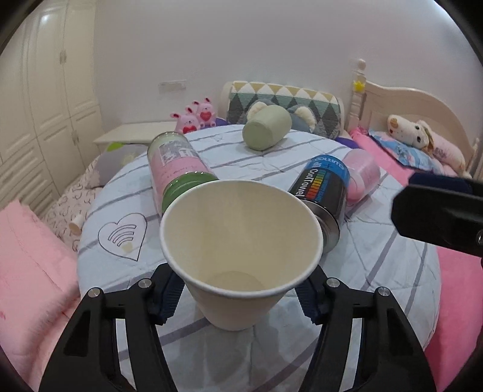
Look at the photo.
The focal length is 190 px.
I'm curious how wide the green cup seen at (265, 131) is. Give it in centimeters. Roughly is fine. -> 7 centimeters
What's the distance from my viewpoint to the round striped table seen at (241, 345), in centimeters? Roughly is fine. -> 10 centimeters
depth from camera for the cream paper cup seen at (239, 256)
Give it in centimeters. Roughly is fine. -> 13 centimeters
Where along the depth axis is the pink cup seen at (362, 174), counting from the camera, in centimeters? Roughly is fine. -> 19 centimeters
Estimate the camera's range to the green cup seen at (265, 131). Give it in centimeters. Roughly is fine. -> 31 centimeters
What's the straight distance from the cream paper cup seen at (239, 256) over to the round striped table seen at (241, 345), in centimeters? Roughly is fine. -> 7 centimeters
